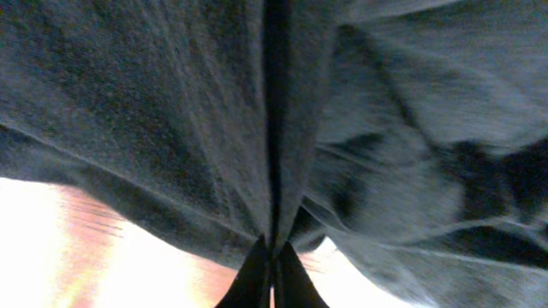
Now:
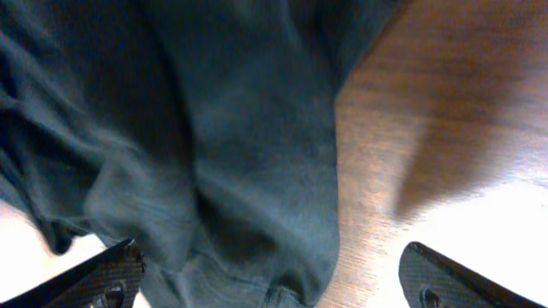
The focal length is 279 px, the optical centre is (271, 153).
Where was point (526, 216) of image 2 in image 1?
out of view
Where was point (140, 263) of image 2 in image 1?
on the gripper
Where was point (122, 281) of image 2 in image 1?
on the gripper
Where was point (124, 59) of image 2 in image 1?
out of view
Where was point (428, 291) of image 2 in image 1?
on the gripper
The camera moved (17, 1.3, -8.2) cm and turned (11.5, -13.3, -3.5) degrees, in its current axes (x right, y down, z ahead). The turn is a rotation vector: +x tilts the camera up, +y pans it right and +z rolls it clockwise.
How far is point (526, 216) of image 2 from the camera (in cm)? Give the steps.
Match in image 1: out of view, so can't triangulate
Depth by eye ≈ 8.7 cm
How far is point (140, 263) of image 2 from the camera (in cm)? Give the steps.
Match in image 1: it moves with the camera, so can't triangulate
Depth by eye ≈ 9.5 cm
